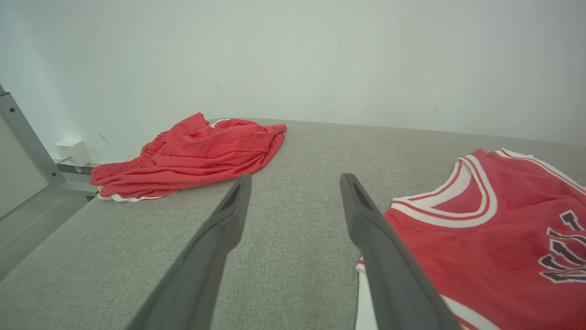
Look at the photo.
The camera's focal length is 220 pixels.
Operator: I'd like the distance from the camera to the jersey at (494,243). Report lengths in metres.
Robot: About 0.180 metres
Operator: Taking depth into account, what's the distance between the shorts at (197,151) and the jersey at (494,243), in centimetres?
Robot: About 31.7 centimetres
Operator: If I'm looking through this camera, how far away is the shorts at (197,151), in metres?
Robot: About 0.277 metres
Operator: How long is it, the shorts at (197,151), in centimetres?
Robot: About 28.9 centimetres
